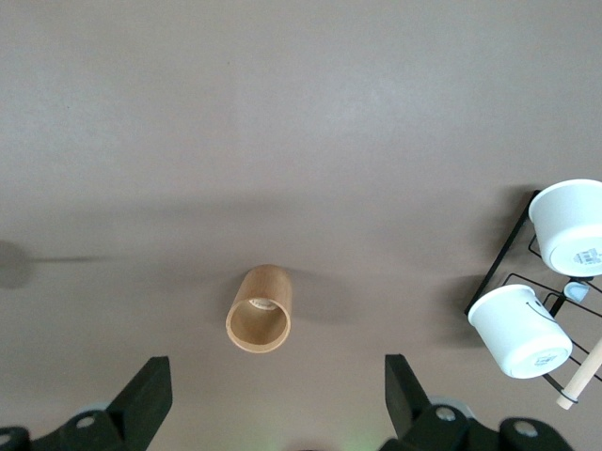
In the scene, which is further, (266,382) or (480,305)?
(266,382)

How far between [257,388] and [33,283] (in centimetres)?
41.0

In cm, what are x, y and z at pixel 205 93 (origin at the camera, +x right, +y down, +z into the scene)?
(-13.9, -19.0, 51.6)

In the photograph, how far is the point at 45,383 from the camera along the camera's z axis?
634 mm

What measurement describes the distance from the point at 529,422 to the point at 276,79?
49.8 centimetres

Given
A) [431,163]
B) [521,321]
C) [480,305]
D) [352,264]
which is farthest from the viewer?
[352,264]

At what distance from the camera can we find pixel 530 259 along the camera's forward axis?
55.8 centimetres

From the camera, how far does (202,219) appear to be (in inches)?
22.07

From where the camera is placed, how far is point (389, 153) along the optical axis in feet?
1.742

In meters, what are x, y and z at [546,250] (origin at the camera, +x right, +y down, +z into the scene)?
(0.288, 0.028, 0.426)

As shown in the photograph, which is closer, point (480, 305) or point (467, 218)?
point (480, 305)

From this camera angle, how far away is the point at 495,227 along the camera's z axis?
1.816 ft

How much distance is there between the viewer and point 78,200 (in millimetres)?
557

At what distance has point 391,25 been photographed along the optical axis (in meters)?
0.489

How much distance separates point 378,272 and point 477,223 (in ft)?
0.548

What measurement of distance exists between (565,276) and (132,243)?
68.2 centimetres

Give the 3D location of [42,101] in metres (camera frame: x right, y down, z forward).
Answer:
(-0.378, -0.183, 0.522)

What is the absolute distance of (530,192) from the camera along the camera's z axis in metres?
0.539

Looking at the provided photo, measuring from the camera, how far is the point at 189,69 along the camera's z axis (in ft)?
1.666

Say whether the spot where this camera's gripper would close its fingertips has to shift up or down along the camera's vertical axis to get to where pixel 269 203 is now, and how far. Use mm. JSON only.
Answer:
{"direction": "up", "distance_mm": 95}

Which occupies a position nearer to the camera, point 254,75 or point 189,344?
point 254,75

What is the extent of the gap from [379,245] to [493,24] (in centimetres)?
34.1

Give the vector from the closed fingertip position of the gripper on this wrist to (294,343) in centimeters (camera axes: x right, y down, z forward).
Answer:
(-0.3, 13.5, 44.2)

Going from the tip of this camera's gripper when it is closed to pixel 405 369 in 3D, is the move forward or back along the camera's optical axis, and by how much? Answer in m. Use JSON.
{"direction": "back", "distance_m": 0.032}

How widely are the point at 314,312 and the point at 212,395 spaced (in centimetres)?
23.9

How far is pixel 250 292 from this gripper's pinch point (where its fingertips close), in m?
0.311

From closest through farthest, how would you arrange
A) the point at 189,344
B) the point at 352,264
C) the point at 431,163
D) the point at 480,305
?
the point at 480,305 → the point at 431,163 → the point at 352,264 → the point at 189,344
